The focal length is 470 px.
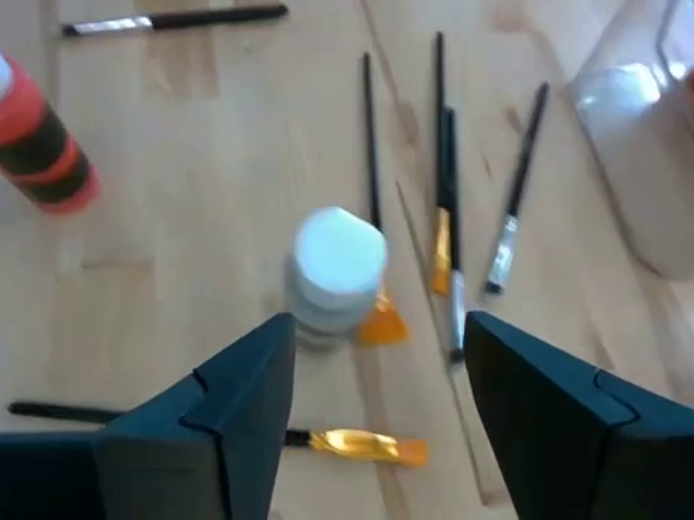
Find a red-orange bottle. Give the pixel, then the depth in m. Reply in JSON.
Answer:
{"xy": [10, 107], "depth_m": 0.168}

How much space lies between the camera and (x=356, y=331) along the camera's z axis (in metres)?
0.229

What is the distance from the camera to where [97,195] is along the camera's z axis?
0.773ft

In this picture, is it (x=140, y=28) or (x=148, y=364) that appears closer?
(x=148, y=364)

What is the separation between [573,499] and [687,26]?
23.0 cm

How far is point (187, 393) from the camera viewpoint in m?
0.067

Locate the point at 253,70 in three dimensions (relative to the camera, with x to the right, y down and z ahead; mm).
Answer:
(-55, -112, 274)

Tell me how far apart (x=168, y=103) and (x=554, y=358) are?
0.248 metres

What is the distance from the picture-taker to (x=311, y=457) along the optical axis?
207mm

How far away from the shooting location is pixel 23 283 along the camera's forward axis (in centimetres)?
21.6

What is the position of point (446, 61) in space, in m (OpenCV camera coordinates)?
(0.062, -0.125, 0.295)

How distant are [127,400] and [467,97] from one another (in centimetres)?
24.8

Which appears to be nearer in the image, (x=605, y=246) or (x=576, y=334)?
(x=576, y=334)

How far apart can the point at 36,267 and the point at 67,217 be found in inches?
1.11

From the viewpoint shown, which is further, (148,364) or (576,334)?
(576,334)

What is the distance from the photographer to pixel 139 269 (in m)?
0.226

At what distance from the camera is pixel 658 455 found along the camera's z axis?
0.051 metres

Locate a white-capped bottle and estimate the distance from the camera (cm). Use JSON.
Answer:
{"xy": [337, 275], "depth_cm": 13.6}

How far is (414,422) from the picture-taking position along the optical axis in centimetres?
21.8
